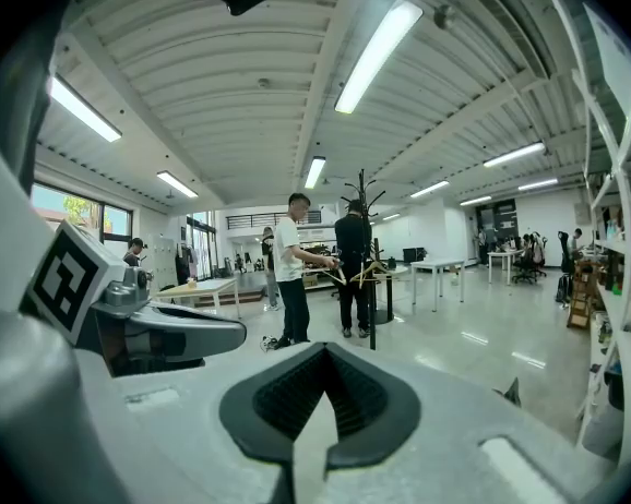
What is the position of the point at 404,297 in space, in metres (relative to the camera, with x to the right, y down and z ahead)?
(1.810, 0.915, 3.000)

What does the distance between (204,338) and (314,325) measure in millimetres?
2377

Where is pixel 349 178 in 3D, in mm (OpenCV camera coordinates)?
(831, -1834, 3854)

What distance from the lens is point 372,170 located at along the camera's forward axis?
347.1 centimetres

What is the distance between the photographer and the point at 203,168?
8.679 ft

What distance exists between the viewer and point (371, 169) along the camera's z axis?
134.48 inches

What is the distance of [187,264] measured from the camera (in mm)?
4506

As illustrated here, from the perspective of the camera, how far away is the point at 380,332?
1829 mm

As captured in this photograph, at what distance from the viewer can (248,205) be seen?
4389mm

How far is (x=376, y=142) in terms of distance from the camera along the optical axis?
2.432 m

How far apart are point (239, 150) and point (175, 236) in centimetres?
376.1

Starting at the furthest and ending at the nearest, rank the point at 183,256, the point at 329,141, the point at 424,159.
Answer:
the point at 183,256
the point at 424,159
the point at 329,141

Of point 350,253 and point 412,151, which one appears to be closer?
point 350,253

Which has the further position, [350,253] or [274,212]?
[274,212]

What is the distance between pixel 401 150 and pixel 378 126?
0.887m

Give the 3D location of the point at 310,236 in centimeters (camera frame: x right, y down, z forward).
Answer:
(-14.1, -45.0, 467.5)

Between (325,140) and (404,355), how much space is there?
309.0 cm

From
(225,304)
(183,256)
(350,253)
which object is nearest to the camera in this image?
(350,253)

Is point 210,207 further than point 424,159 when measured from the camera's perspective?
Yes

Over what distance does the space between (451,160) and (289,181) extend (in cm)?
367.7

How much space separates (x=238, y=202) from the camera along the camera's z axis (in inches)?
171.09

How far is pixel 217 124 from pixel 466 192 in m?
6.932

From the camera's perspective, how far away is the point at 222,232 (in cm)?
519.7
